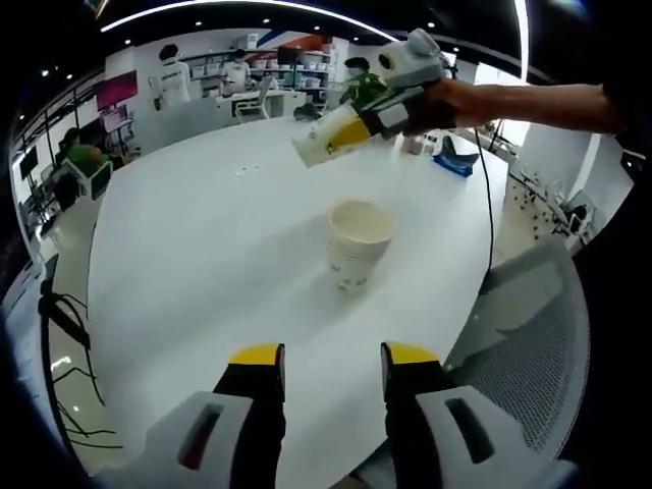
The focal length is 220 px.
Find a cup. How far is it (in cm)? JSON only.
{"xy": [361, 226], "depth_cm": 25.0}
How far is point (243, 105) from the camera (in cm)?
224.3
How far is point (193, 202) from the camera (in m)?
0.415
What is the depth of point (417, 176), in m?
0.620
